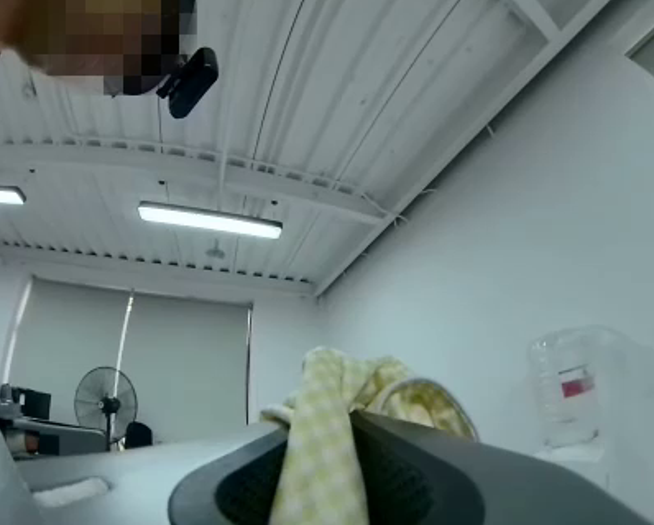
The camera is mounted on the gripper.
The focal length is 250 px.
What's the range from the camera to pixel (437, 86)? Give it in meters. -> 1.33 m
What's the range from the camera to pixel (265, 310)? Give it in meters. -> 3.35 m
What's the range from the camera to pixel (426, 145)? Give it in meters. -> 1.72 m
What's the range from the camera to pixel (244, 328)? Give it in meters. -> 3.27 m
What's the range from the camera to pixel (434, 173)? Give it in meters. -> 1.72 m
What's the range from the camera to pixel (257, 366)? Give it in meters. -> 2.95 m
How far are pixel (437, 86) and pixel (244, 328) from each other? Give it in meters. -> 3.34 m
